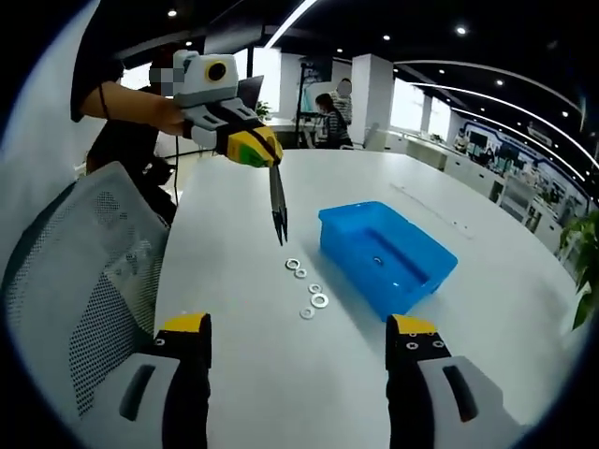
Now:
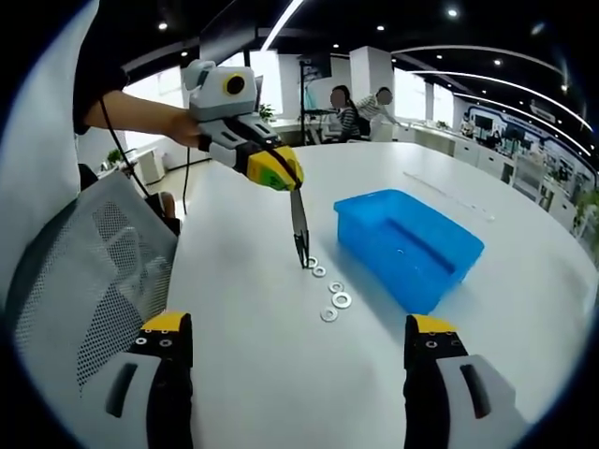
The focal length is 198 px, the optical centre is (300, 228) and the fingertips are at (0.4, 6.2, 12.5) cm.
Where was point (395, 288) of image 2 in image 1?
[370, 294]
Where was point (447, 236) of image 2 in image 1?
[423, 249]
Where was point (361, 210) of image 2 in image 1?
[344, 220]
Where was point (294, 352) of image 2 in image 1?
[273, 344]
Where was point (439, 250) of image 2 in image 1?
[415, 261]
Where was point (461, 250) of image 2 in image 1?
[436, 263]
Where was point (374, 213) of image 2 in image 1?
[357, 223]
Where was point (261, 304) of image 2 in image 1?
[245, 299]
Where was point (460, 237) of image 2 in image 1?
[436, 251]
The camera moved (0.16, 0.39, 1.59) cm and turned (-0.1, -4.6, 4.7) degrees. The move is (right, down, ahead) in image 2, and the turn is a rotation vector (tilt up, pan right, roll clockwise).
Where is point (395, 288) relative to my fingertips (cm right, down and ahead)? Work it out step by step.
Same point in image 1: (370, 294)
Lens distortion: too large to triangulate
Depth ≈ 17.5 cm
Right of the camera ≈ 9.5 cm
Down from the camera ≈ 6.0 cm
Offset = (right, down, depth) − fingertips = (9.5, 6.0, 17.5) − (0.4, 6.2, 12.5) = (9.1, -0.2, 5.0) cm
Is that point where the fingertips would close? no
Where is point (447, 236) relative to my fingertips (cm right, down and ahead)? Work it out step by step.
Same point in image 1: (423, 249)
Lens distortion: too large to triangulate
Depth ≈ 20.3 cm
Right of the camera ≈ 19.0 cm
Down from the camera ≈ 1.0 cm
Offset = (right, down, depth) − fingertips = (19.0, 1.0, 20.3) − (0.4, 6.2, 12.5) = (18.6, -5.2, 7.8) cm
Is that point where the fingertips would close? no
